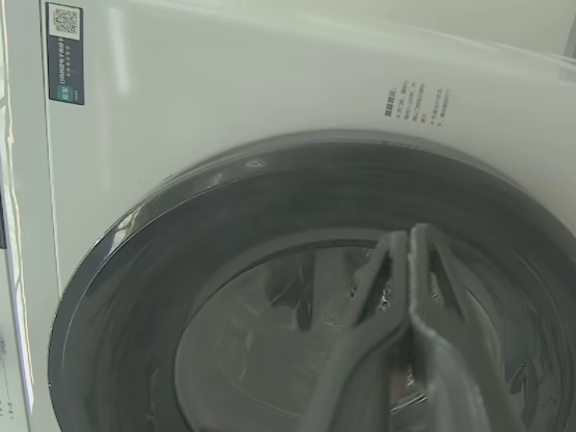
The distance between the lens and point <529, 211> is 315 mm.
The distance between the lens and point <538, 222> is 318 mm.
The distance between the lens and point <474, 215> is 327 mm.
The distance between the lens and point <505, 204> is 316 mm.
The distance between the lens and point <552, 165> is 341 mm.
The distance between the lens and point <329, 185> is 330 mm.
